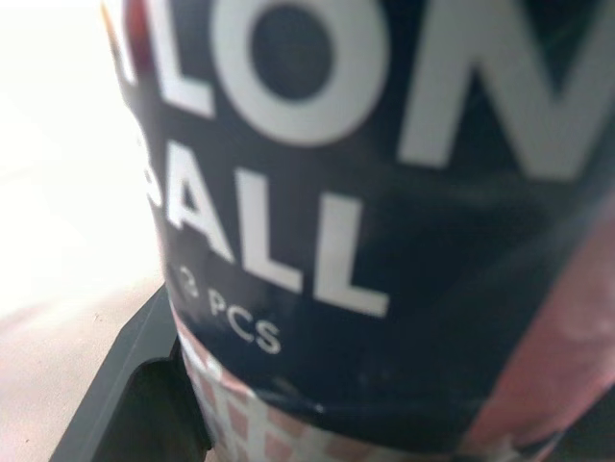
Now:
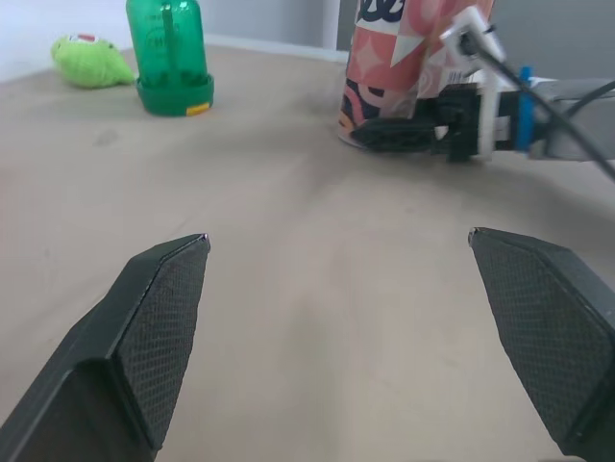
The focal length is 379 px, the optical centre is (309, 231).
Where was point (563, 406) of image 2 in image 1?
on the gripper
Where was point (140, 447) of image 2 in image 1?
on the gripper
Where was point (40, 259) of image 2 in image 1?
out of view
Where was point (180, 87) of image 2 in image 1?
out of view
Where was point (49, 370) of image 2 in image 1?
on the gripper
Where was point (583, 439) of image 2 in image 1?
on the gripper
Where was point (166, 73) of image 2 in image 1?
out of view
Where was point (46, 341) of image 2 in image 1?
out of view
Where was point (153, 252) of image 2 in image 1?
on the gripper
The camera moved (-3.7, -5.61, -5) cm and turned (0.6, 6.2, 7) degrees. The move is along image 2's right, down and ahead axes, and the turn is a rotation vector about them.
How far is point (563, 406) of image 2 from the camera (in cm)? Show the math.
Match in image 1: it moves with the camera, so can't triangulate
Depth by eye ~ 6.5 cm
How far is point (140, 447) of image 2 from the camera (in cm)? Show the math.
Match in image 1: it moves with the camera, so can't triangulate
Depth by eye ~ 6.5 cm
